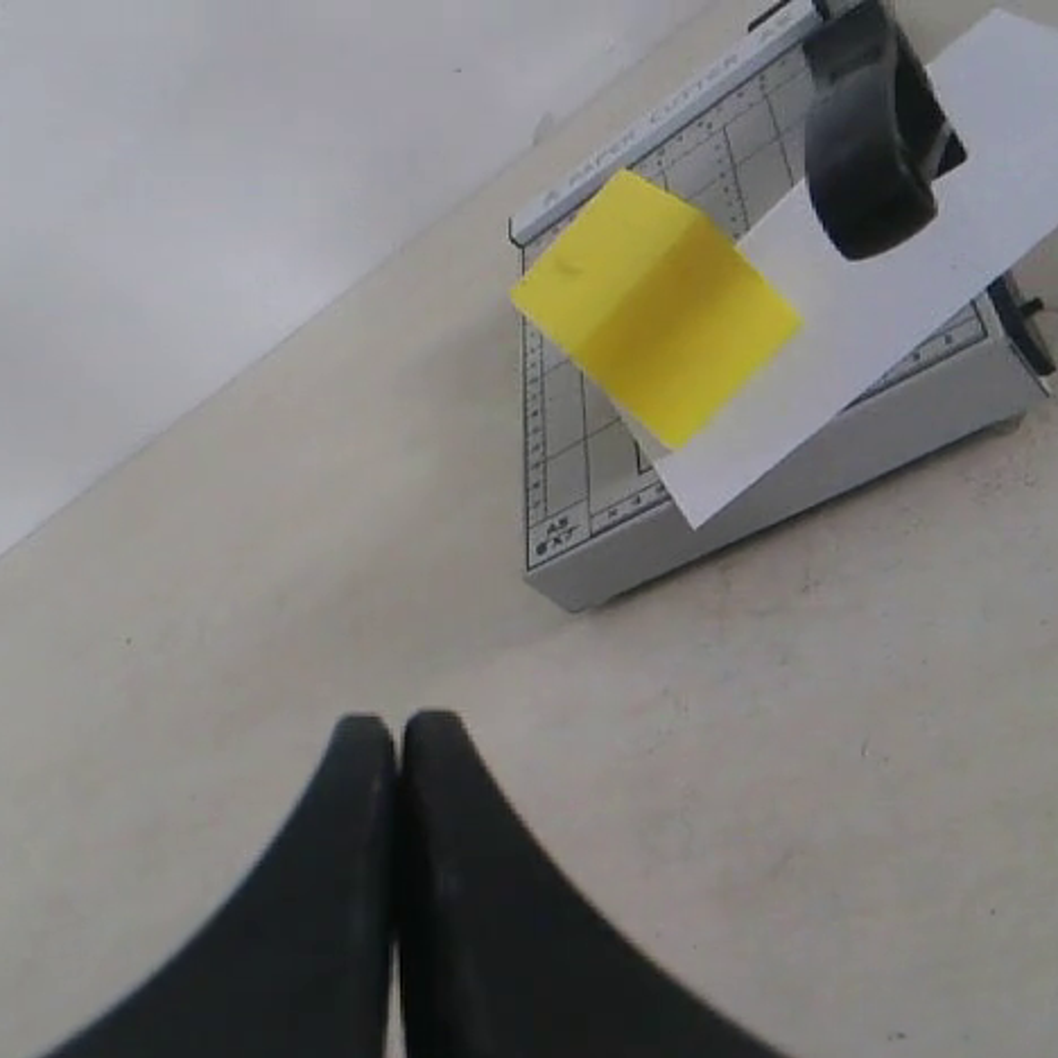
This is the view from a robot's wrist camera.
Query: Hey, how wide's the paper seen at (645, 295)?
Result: I'd put it at 0.083 m.
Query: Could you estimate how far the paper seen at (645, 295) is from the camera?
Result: I'd say 0.358 m.
